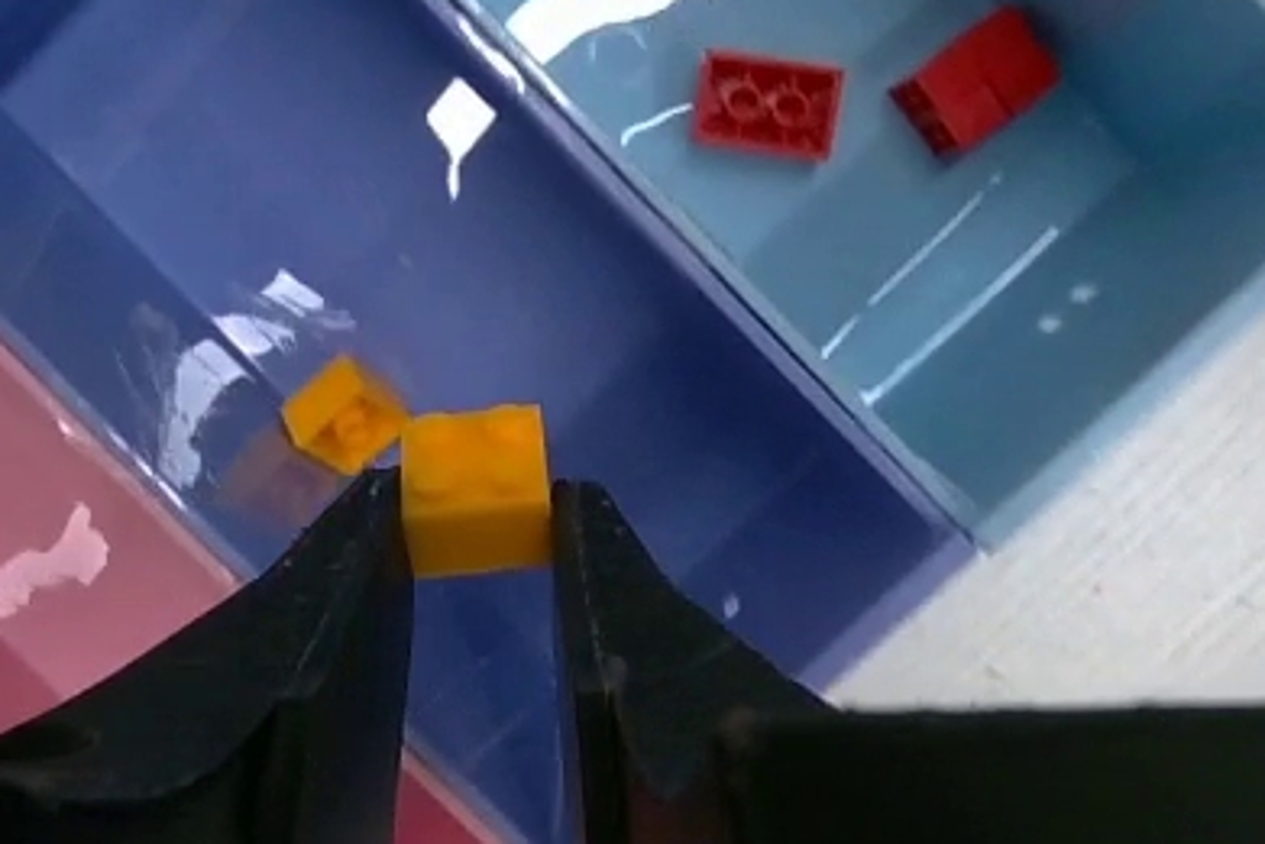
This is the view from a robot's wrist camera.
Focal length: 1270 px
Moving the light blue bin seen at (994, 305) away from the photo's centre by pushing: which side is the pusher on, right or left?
left
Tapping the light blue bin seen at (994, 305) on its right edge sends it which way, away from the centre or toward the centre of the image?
toward the centre
